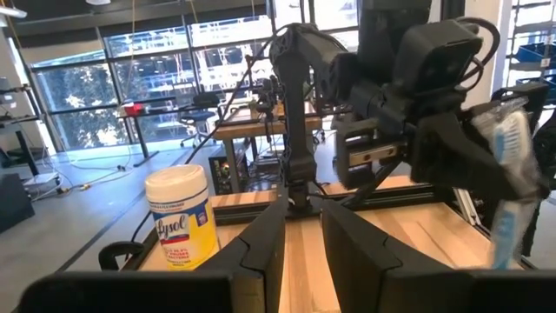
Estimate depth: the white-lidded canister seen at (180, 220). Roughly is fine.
0.5 metres.

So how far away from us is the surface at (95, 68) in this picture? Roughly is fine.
4.6 metres.

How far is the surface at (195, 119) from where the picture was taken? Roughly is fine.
4.5 metres.

